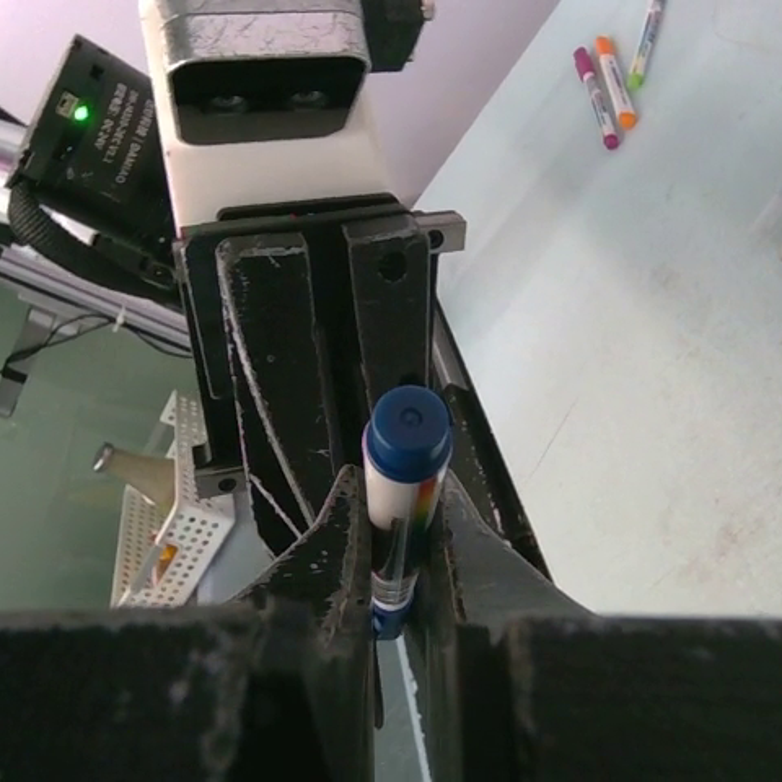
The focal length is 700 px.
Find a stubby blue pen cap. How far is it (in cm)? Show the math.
Position in the image: (408, 440)
Edge pixels: (408, 386), (408, 483)
Span in pixels = 483 - 386 = 97 px
Actual span ≈ 1.3 cm
Distance from the camera = focal length * actual span / span in pixels = 700 * 1.3 / 97 = 9.4 cm
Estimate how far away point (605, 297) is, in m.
0.48
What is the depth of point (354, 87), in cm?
16.2
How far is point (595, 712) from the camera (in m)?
0.03
